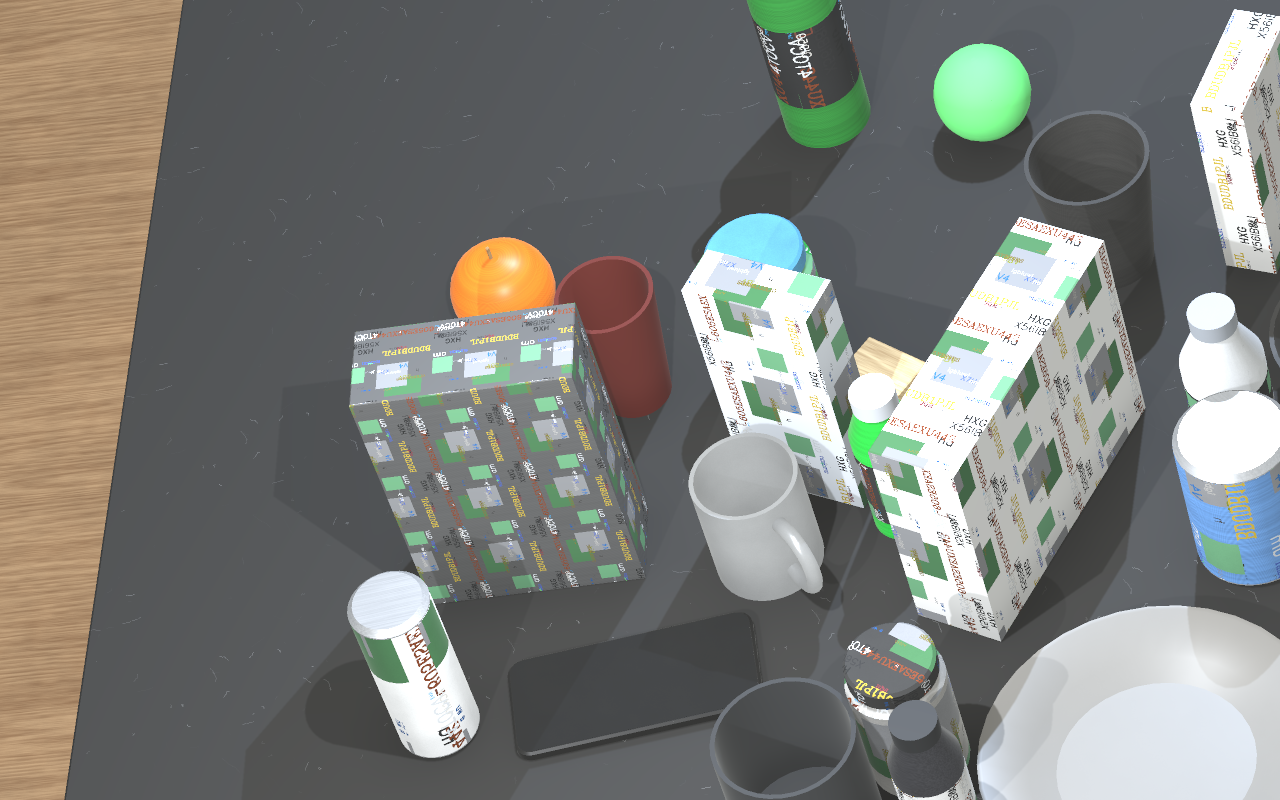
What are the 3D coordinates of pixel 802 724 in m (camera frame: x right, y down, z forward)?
(0.100, 0.199, 3.399)

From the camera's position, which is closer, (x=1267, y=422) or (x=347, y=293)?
(x=1267, y=422)

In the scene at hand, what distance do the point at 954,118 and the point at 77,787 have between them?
735 mm

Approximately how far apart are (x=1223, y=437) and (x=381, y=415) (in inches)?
20.53

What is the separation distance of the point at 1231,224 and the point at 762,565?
1.262 ft

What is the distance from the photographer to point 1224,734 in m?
3.378

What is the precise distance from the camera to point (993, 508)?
11.170 feet

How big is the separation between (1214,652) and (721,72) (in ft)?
2.132

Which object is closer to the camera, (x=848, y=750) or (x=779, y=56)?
(x=848, y=750)

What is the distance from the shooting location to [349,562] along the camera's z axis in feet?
11.915

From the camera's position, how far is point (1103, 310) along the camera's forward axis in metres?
3.466

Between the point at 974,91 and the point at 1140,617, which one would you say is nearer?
the point at 1140,617

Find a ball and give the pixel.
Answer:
[982, 92]

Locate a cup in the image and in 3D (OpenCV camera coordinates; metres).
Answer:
(1097, 185), at (0.301, -0.141, 3.642)

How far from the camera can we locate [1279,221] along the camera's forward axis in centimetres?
359.5

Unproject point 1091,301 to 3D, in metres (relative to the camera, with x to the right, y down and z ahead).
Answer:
(0.281, -0.061, 3.447)

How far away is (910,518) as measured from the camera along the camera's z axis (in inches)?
134.16

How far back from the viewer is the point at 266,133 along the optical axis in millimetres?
3904

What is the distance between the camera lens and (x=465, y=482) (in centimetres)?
349.5
